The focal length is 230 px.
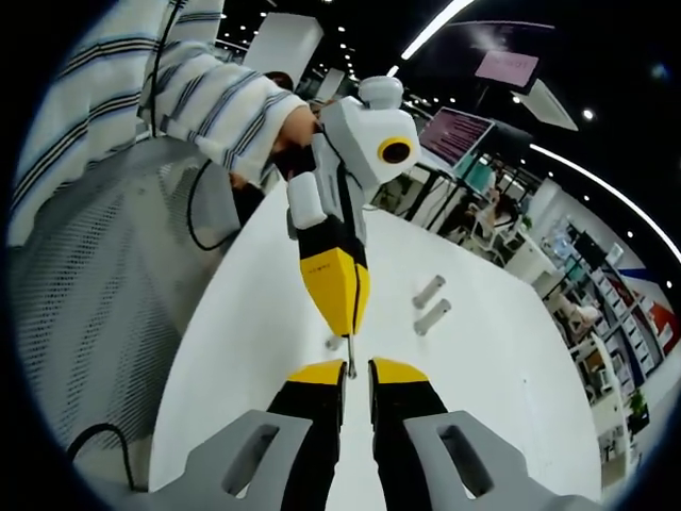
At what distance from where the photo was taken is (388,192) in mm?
2525

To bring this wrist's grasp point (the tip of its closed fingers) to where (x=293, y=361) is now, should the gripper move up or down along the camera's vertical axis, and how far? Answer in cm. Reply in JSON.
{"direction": "down", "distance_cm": 4.3}

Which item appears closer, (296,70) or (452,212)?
(452,212)

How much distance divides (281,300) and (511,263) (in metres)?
3.76

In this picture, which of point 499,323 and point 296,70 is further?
point 296,70

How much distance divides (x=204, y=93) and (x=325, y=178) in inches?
6.02

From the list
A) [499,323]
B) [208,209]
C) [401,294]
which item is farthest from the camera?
[499,323]

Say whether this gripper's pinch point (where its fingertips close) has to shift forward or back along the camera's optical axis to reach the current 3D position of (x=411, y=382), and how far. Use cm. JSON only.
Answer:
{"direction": "back", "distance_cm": 4.3}

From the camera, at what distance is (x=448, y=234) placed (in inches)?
93.33

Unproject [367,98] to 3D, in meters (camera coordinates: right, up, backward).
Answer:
(0.012, 0.124, -0.140)

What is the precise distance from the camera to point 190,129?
5.74 inches

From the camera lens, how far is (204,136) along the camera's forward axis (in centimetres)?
15.3

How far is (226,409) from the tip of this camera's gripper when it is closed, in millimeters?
135

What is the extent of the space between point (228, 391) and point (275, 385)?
0.05 metres

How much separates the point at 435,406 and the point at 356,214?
142 mm

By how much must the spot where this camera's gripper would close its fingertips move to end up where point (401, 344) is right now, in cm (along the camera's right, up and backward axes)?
(6.5, -5.3, -16.5)

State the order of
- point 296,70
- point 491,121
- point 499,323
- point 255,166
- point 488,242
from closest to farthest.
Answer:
point 255,166
point 499,323
point 491,121
point 488,242
point 296,70

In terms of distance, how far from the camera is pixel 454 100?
140.29 inches

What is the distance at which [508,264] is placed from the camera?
3011 mm

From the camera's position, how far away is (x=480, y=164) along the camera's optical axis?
1.58m

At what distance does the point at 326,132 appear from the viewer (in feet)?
0.46

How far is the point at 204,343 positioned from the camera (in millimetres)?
179

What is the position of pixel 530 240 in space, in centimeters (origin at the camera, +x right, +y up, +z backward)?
(297.3, 34.1, -287.1)

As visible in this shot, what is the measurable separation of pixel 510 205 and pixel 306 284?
240.5cm

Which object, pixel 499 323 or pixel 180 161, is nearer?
pixel 180 161

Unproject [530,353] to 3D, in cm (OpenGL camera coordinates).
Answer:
(46.5, -24.3, -41.0)

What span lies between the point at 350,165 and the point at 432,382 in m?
0.28
